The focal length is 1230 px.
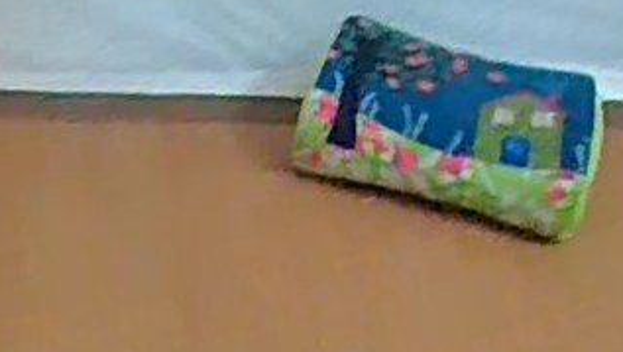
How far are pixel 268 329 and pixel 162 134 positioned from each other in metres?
0.29

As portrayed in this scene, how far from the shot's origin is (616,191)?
1460 mm

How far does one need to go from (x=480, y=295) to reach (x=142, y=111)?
0.50 metres

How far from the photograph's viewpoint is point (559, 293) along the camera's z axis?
146.4 centimetres

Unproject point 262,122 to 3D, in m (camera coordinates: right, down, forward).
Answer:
(-0.062, -0.066, 1.536)

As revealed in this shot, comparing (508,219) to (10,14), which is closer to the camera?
(508,219)

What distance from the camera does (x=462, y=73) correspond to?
154.6cm

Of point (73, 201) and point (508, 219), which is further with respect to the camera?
point (73, 201)

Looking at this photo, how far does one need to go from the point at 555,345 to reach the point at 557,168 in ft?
0.68

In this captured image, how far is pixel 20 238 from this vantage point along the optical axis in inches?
61.43

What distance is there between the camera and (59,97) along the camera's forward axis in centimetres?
164.1

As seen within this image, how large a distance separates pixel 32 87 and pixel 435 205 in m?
0.55

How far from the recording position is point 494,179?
140.6cm

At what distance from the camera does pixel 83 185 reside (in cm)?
158.2

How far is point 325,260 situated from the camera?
57.73 inches

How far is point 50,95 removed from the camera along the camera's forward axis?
1635 mm

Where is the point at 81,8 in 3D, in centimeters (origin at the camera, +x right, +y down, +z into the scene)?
(-30.0, -21.8, 158.0)

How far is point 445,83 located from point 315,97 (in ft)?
0.54

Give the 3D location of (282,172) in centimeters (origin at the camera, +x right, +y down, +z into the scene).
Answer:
(-3.6, -0.5, 149.3)

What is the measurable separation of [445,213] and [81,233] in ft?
1.52

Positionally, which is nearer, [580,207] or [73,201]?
[580,207]
